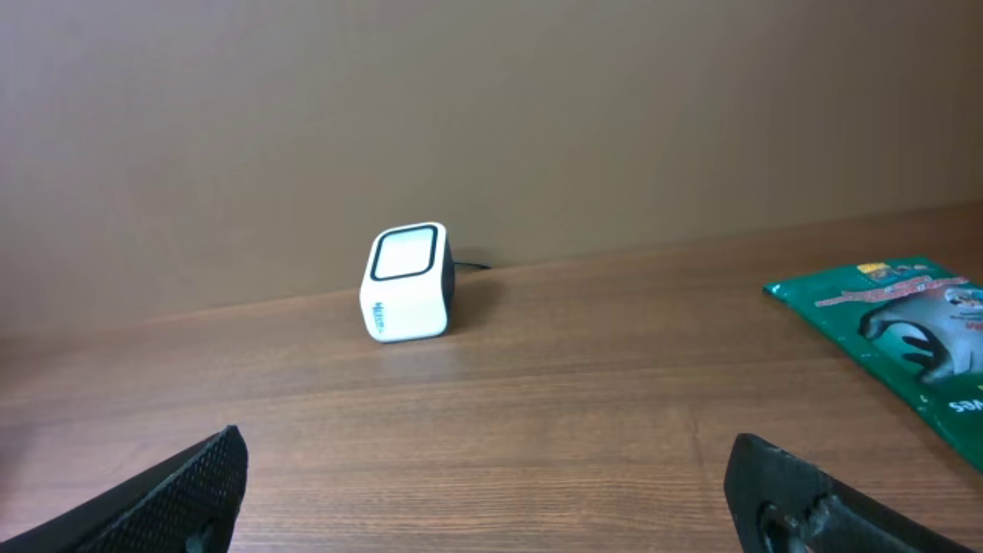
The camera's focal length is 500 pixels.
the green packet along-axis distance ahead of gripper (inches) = 10.6
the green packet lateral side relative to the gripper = right
